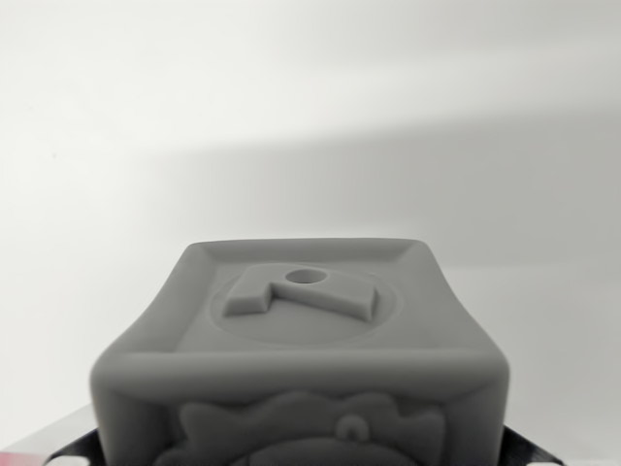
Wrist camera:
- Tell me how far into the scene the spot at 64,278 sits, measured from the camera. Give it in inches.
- Roughly 8.6 inches.
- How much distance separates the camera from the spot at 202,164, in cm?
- I'd say 20.3 centimetres.
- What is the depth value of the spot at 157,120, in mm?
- It's roughly 198 millimetres from the lens.
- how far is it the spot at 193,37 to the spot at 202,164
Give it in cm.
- My estimate is 4.9 centimetres.
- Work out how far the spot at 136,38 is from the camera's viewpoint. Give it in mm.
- Around 189 millimetres.
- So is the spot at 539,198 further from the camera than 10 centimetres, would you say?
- yes
